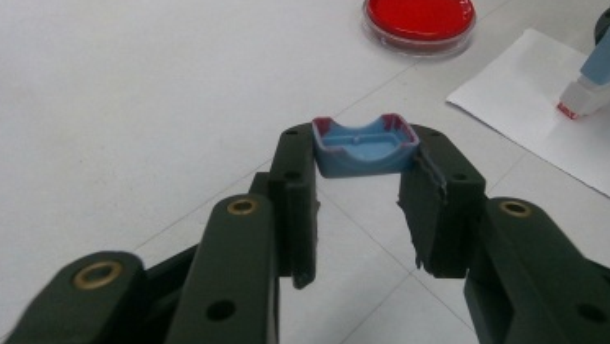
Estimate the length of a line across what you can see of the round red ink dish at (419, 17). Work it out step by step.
True size ≈ 7.3 cm
Edges: (370, 21), (475, 21)
Size in pixels = 475 - 370 = 105 px
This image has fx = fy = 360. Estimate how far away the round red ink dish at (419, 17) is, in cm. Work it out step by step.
Distance = focal length × true size / size in pixels = 360 × 7.3 / 105 = 25.0 cm
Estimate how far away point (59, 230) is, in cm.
16.4
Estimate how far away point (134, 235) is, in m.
0.164
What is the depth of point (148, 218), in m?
0.168
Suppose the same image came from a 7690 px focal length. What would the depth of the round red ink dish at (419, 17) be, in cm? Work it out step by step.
Distance = focal length × true size / size in pixels = 7690 × 7.3 / 105 = 534.6 cm
